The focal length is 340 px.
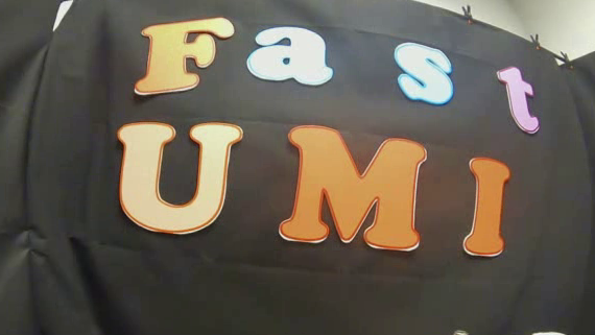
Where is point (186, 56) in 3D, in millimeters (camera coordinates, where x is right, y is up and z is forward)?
(-288, 365, 859)

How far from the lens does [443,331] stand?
781mm

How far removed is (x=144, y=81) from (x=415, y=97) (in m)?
0.747

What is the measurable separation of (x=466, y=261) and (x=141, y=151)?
93.6 centimetres

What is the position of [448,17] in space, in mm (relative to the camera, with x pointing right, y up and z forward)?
(571, 636, 1006)

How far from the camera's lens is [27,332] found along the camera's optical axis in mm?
526

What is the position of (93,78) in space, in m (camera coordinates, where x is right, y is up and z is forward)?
(-0.560, 0.324, 0.812)

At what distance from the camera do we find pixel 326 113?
2.806 ft

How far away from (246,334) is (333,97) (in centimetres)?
72.1

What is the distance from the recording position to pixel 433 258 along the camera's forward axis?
819mm

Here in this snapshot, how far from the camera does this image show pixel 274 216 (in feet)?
2.568

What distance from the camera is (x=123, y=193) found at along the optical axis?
2.453ft

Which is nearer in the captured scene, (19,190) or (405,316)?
(19,190)

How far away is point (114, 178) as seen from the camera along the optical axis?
0.753 meters

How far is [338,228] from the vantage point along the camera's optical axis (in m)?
0.798

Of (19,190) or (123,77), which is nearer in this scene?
(19,190)

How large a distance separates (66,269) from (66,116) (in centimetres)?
48.2

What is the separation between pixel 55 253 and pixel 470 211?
1.133 metres

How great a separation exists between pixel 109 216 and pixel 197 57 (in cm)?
54.5

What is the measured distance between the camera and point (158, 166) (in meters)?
0.773
